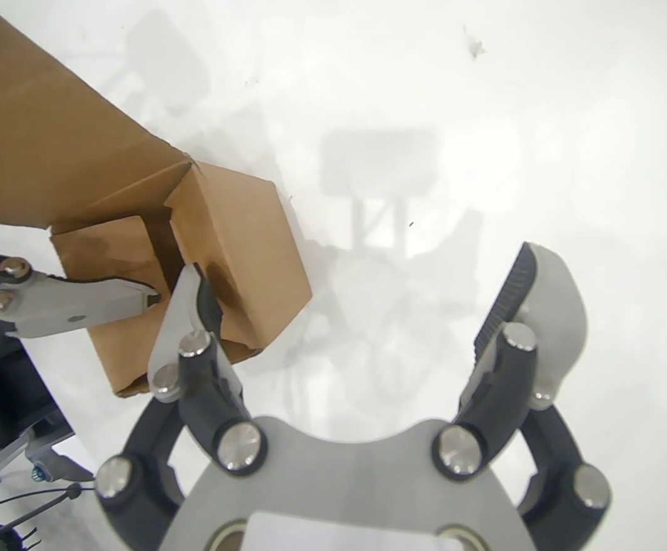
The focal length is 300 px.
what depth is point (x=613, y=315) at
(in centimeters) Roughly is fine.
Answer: 17 centimeters
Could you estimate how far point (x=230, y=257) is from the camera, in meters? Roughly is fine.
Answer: 0.12 meters
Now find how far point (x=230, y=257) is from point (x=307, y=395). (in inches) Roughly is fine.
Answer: 5 inches
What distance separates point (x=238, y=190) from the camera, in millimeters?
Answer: 143 millimeters
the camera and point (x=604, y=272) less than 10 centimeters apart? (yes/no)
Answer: no
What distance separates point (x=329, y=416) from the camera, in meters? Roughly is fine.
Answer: 0.21 meters
